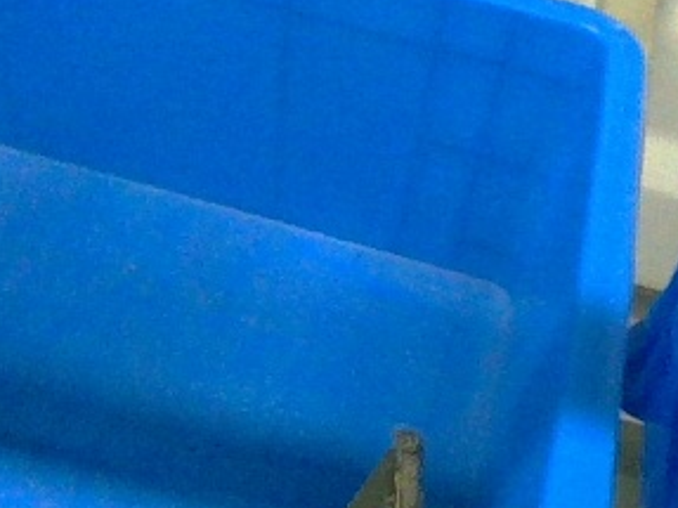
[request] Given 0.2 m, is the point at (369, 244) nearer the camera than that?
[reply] nope
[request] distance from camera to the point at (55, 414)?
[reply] 0.415 m
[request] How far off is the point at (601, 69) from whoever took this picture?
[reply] 0.353 m
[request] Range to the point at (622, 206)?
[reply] 0.299 m
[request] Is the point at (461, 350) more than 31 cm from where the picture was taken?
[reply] yep
